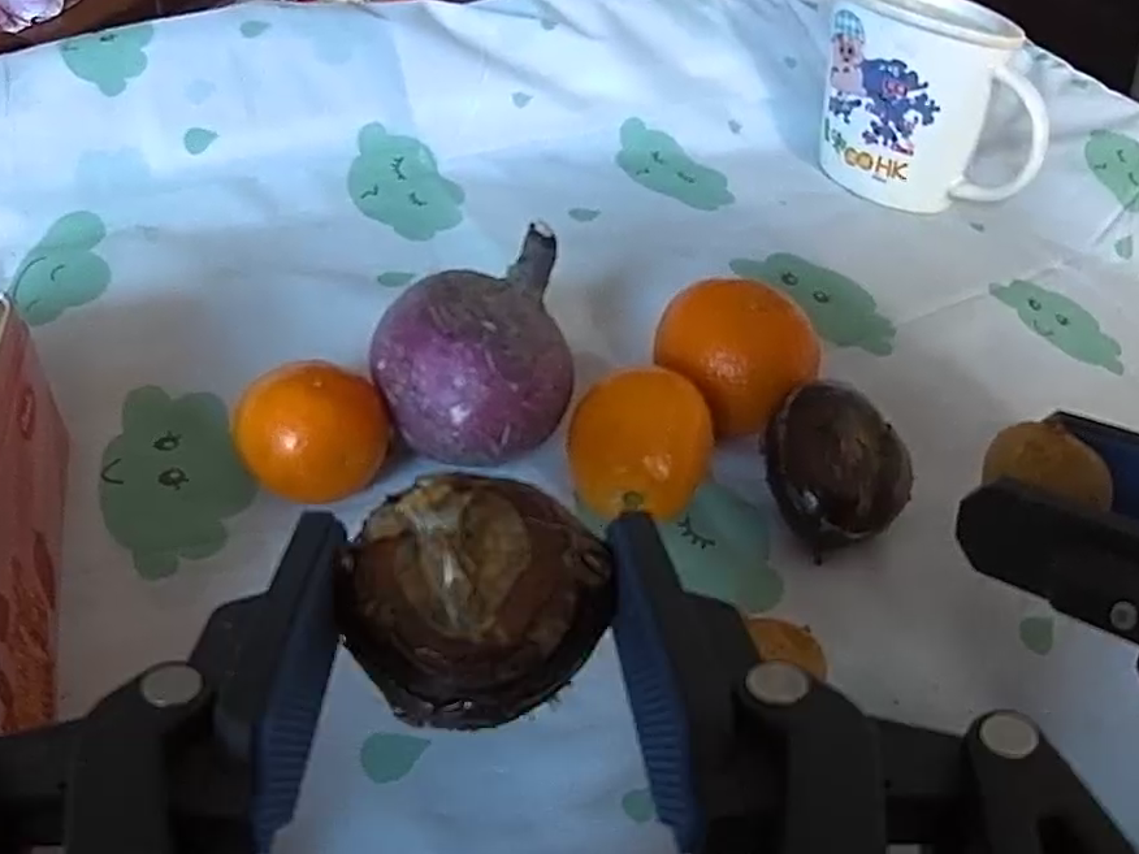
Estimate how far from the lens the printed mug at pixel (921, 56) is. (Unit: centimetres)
About 28.6 centimetres from the camera.
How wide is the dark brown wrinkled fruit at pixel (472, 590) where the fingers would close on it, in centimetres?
Best guess: 3.7 centimetres.
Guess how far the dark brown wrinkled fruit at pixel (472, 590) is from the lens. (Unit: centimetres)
Roughly 10.1 centimetres from the viewpoint.
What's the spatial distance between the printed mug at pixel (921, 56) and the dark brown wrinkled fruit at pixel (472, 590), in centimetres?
Around 30.5 centimetres, point to point.
